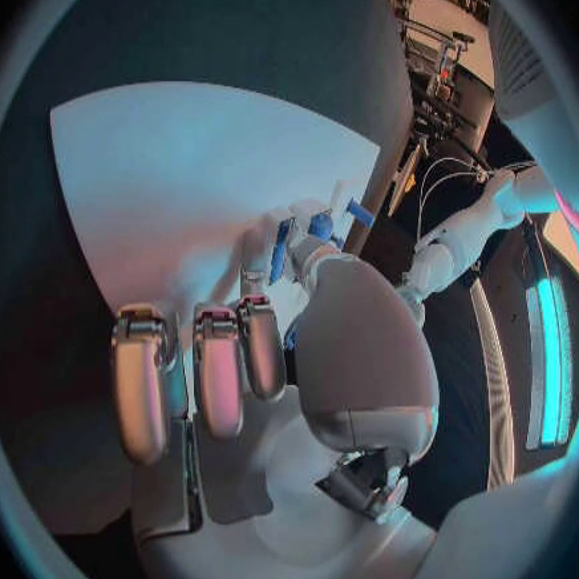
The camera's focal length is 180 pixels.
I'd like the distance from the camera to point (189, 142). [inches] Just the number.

2.3

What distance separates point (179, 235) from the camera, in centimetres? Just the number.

8.0

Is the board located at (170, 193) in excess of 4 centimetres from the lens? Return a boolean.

true

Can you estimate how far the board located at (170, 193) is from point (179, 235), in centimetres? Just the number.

2.0

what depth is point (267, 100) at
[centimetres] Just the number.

7.6

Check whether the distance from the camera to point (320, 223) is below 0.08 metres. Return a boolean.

false

